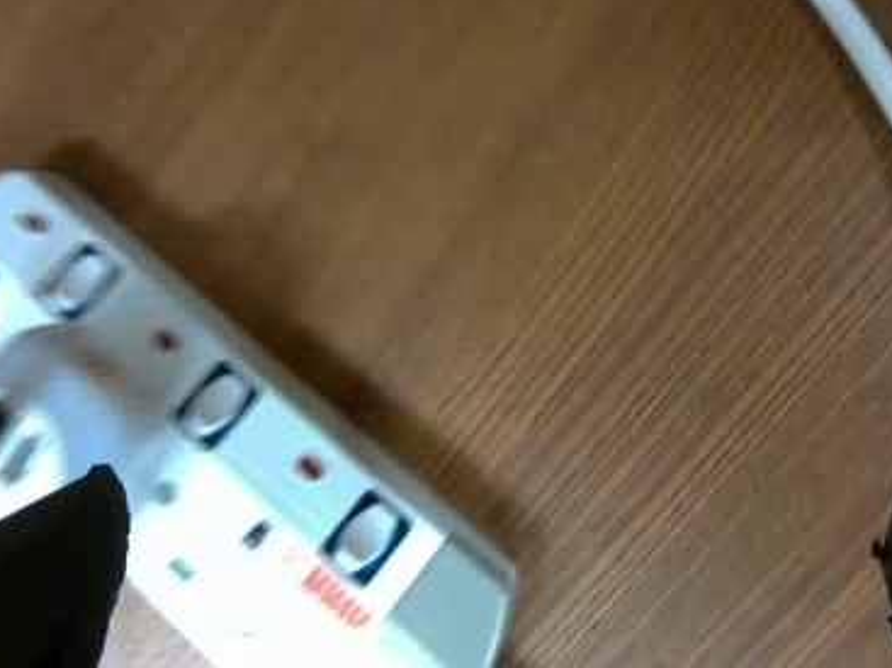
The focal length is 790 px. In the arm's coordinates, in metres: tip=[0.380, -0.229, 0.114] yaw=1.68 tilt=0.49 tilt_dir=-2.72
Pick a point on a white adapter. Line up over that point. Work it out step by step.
White adapter: pixel (307, 562)
Going straight down, the gripper lands at: (583, 372)
Gap right in the picture ≈ -0.071 m
Gap up in the picture ≈ -0.048 m
Picture right, in the arm's axes = (cos(yaw), sin(yaw)) = (cos(1.68), sin(1.68)) = (-0.109, 0.994)
Picture up, in the arm's axes = (-sin(yaw), cos(yaw)) = (-0.994, -0.109)
Move = gap right × picture right + gap up × picture up = -0.071 × (-0.109, 0.994) + (-0.048) × (-0.994, -0.109) = (0.055, -0.065) m
New position = tip + move = (0.380, -0.229) + (0.055, -0.065) = (0.435, -0.294) m
Length of the move = √(0.055² + (-0.065)²) = 0.085 m
Already lined up (within 0.02 m)? 0.085 ≥ 0.02, so no
